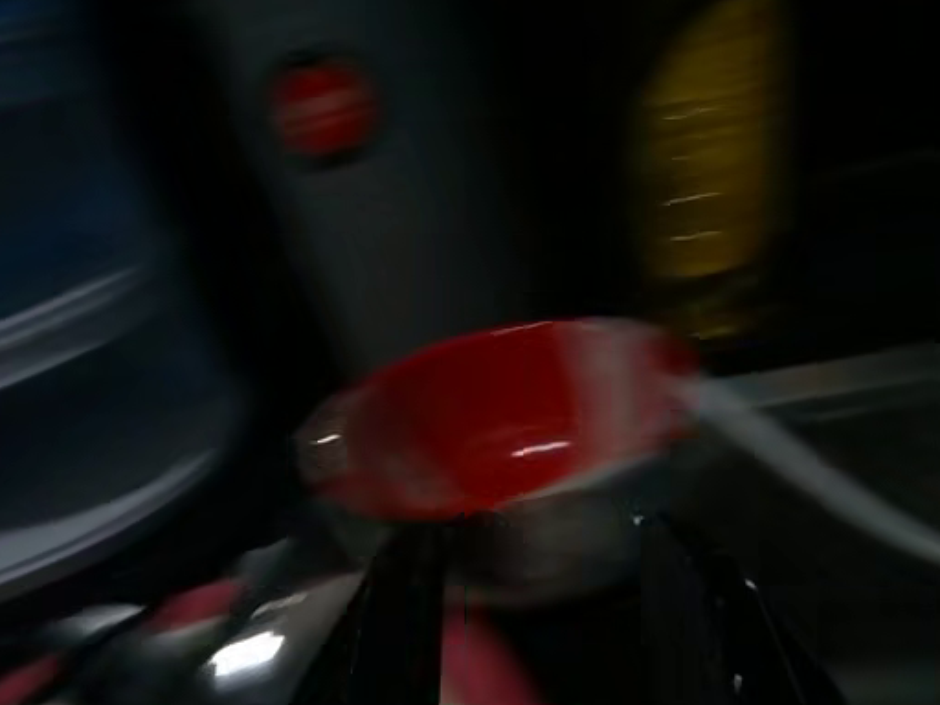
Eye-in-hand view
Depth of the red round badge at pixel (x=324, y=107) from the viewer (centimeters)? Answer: 31.0 centimeters
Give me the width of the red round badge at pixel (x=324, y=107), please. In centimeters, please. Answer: 4.5 centimeters
